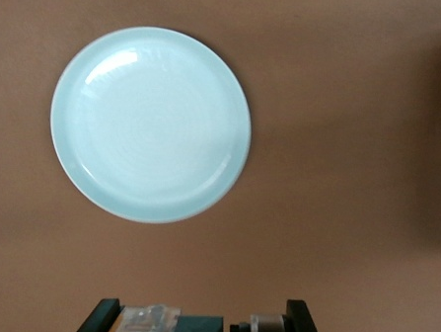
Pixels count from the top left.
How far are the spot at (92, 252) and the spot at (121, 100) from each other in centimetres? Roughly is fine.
roughly 17 centimetres

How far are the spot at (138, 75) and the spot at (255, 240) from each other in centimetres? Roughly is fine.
roughly 21 centimetres

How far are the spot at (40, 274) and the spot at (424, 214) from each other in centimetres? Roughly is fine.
roughly 44 centimetres

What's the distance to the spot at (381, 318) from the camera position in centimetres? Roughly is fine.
Maybe 47 centimetres.

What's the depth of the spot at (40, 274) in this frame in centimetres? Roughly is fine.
Estimated at 42 centimetres.

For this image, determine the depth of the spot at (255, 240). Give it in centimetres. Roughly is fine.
43 centimetres.

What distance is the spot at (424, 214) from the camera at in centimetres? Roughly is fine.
43 centimetres from the camera.

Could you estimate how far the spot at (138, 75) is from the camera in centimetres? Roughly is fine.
The spot at (138, 75) sits about 36 centimetres away.

